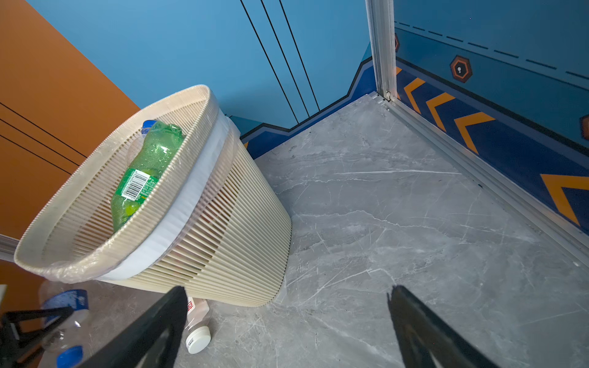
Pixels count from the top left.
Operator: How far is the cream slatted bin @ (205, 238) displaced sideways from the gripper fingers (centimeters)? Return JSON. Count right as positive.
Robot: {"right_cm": -8.8}
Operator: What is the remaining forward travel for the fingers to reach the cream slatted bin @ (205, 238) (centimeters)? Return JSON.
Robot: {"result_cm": 11.6}
